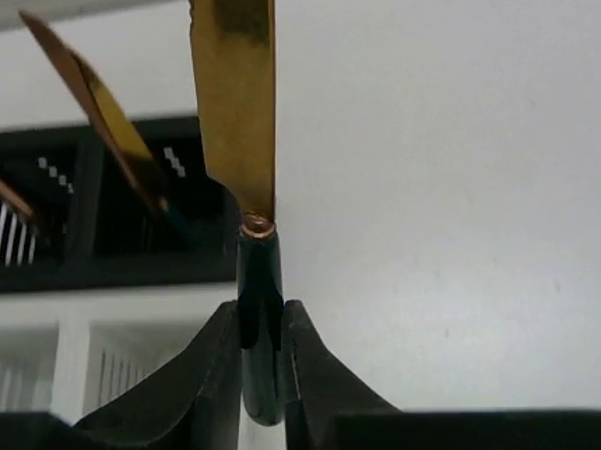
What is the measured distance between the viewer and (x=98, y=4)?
1.838ft

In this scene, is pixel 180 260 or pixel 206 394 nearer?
pixel 206 394

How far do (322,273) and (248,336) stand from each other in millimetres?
278

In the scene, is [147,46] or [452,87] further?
[147,46]

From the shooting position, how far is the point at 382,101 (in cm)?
46.6

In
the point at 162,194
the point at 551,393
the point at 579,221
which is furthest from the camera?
the point at 579,221

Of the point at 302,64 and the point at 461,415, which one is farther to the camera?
the point at 302,64

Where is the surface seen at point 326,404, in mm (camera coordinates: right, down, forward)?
(4, 26, 79)

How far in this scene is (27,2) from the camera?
56.8 cm

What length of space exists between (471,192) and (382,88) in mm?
117

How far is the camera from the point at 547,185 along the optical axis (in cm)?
42.3

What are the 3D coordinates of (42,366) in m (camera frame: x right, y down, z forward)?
(-0.182, 0.100, 0.379)

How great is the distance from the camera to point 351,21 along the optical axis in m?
0.500

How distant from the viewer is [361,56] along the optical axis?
0.485 m

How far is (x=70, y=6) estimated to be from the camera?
1.857 feet

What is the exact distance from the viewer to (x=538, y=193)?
0.422m

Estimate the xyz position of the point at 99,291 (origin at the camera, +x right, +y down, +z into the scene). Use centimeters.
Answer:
(-10.9, 3.6, 29.6)

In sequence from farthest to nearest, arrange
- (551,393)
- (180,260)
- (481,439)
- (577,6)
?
1. (577,6)
2. (551,393)
3. (180,260)
4. (481,439)

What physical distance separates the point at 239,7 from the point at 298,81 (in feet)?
1.312

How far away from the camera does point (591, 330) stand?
15.03 inches

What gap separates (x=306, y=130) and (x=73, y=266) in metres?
0.233

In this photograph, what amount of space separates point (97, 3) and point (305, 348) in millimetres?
561

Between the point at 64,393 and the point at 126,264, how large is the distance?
72 mm
